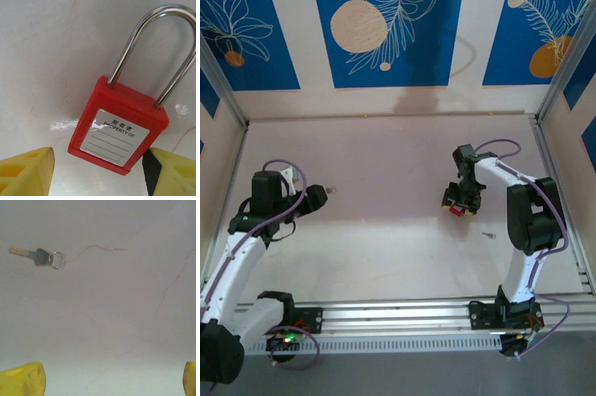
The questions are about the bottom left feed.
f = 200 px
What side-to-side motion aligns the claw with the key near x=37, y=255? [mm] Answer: left by 98
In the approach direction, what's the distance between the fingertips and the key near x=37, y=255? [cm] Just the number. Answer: 18.8
